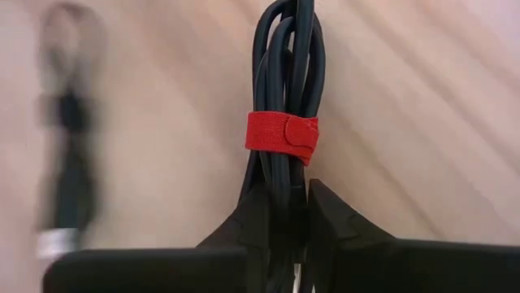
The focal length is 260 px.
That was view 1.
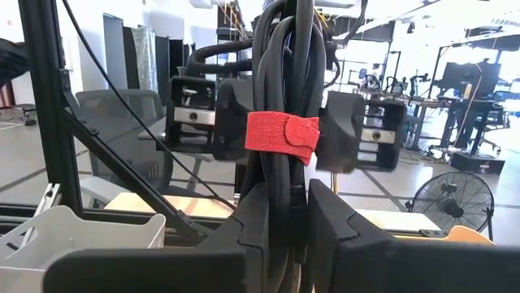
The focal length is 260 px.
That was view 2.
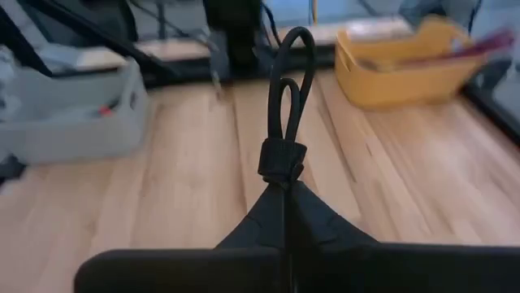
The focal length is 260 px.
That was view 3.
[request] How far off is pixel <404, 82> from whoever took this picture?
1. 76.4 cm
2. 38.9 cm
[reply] 2. 38.9 cm
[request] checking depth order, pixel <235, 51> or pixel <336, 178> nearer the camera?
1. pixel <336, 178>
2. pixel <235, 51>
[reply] 1. pixel <336, 178>
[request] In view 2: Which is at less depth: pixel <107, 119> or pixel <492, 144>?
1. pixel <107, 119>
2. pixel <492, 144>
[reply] 1. pixel <107, 119>
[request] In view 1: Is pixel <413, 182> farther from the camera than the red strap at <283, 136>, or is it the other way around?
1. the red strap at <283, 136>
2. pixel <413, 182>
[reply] 2. pixel <413, 182>
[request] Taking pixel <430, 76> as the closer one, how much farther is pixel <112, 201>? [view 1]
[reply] 2.8 cm
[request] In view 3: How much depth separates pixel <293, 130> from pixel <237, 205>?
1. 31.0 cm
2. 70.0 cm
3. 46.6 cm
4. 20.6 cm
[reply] 4. 20.6 cm
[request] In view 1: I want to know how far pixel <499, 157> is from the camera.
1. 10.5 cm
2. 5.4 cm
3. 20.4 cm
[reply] 1. 10.5 cm
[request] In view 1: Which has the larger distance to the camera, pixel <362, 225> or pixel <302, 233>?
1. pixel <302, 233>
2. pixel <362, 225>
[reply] 1. pixel <302, 233>
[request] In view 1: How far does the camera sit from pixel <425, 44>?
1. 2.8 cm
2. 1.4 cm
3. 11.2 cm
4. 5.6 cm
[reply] 3. 11.2 cm
